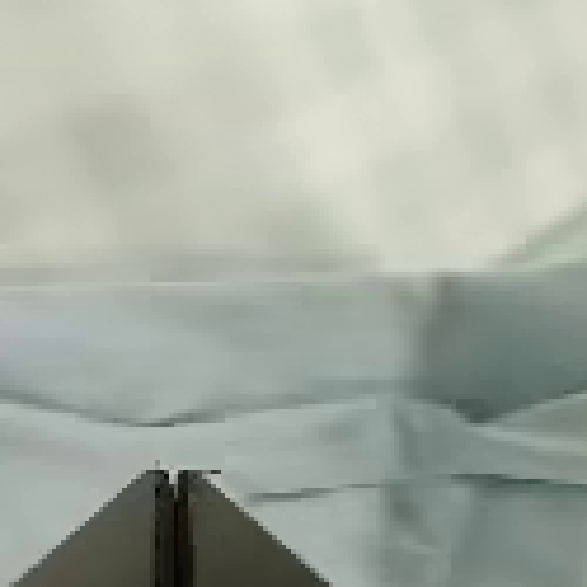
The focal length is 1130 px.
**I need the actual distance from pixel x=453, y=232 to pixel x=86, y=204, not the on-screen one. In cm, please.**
22.2

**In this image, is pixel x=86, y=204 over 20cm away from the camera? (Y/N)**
Y.

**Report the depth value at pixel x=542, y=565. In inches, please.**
25.2

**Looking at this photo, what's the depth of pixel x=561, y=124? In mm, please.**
681

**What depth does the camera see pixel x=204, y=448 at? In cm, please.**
50.7

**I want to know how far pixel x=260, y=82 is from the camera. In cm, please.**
54.1

